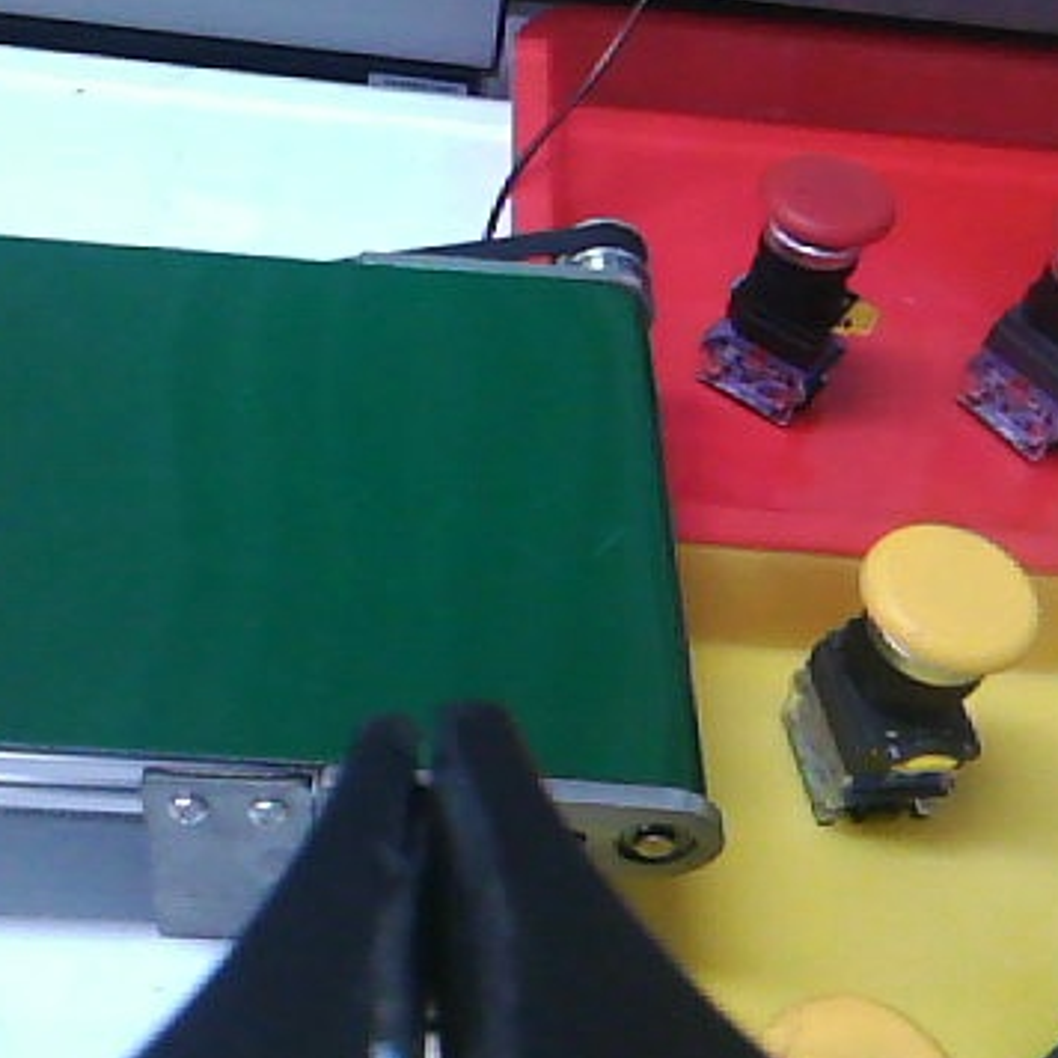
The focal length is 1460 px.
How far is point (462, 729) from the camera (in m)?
0.108
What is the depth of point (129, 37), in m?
0.560
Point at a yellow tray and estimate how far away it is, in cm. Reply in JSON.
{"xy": [952, 919], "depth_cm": 34.5}
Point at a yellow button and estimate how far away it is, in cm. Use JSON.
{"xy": [946, 592], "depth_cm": 31.4}
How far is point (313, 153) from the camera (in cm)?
53.0
